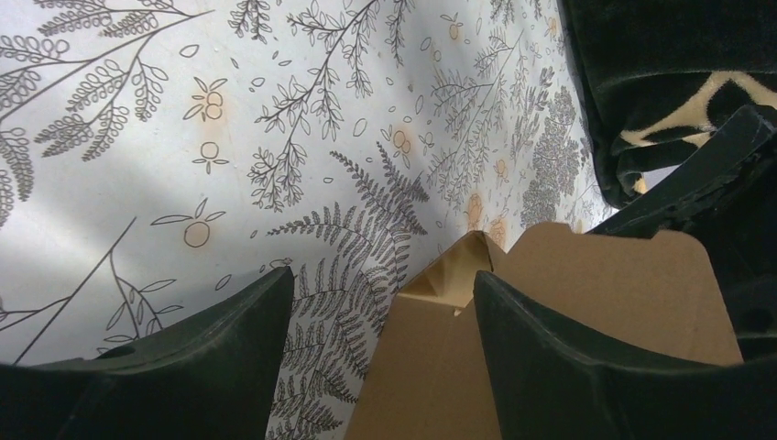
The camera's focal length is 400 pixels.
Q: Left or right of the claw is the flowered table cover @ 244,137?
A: Left
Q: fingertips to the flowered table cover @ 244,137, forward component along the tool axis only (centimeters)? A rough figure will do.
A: About 3 cm
